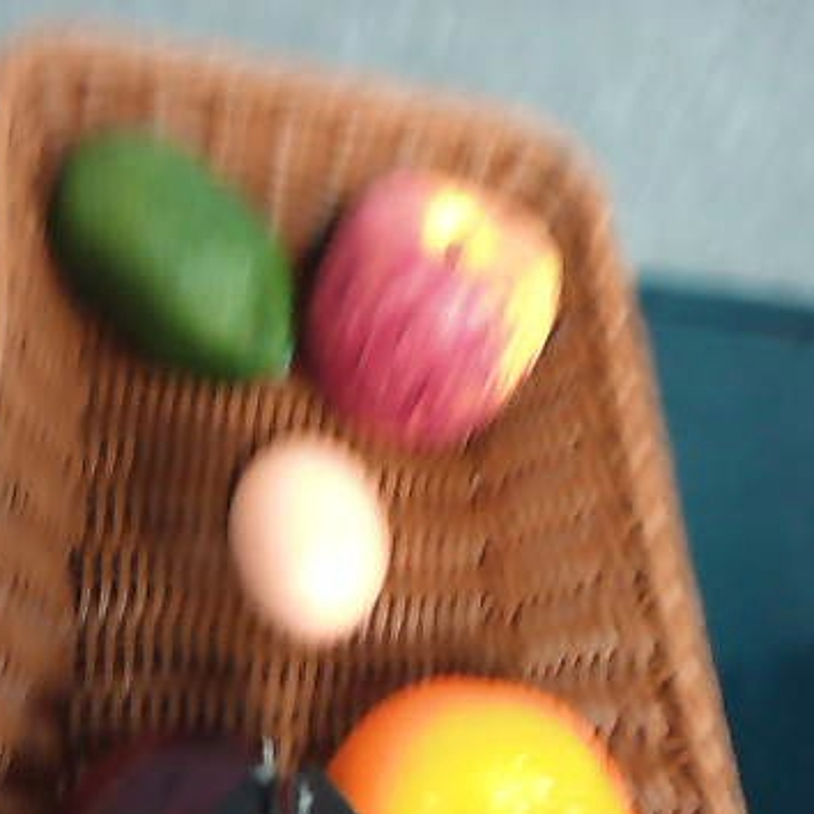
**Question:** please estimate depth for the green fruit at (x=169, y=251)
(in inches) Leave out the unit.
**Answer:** 11.3

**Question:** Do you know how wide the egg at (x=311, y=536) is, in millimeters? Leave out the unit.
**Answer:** 44

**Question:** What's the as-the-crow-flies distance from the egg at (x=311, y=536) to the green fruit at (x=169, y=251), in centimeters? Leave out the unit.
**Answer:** 8.8

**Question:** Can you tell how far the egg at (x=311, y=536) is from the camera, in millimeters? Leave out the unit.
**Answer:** 281

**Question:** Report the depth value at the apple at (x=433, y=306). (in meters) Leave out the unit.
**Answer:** 0.282

